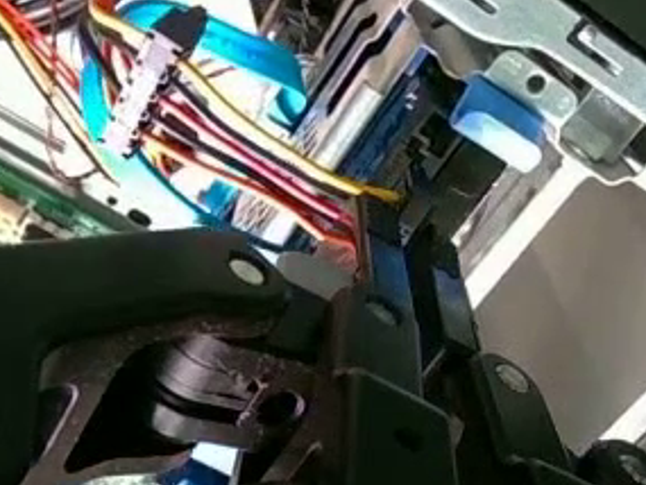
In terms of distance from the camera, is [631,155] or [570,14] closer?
[570,14]

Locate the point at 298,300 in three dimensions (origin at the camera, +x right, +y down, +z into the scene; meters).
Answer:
(-0.003, 0.008, 0.122)

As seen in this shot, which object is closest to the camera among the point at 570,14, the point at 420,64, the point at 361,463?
the point at 361,463

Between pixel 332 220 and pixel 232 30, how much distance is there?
6.3cm

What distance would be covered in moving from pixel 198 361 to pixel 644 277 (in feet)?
0.508

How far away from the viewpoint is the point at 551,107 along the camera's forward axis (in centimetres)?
16.2

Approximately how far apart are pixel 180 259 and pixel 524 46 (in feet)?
0.237

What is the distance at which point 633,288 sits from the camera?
0.761ft

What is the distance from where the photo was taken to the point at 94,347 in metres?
0.092

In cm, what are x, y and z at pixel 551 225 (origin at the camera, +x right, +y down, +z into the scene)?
(7.9, -0.5, 31.1)

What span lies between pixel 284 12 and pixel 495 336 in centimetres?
12.7

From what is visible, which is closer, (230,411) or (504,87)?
(230,411)

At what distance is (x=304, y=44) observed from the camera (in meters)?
0.274

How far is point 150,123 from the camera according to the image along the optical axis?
155 mm

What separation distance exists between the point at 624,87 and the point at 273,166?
60 mm

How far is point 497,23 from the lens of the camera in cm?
14.6

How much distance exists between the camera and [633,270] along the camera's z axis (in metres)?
0.238

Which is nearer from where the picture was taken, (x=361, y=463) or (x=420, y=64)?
(x=361, y=463)

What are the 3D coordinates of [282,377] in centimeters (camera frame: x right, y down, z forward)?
(-0.5, 1.7, 11.1)

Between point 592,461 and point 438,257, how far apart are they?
47 millimetres

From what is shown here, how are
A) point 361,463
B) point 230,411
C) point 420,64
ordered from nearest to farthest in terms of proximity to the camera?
point 361,463
point 230,411
point 420,64

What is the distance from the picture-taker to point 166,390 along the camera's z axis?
10.8 cm

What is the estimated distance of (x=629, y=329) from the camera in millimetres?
219
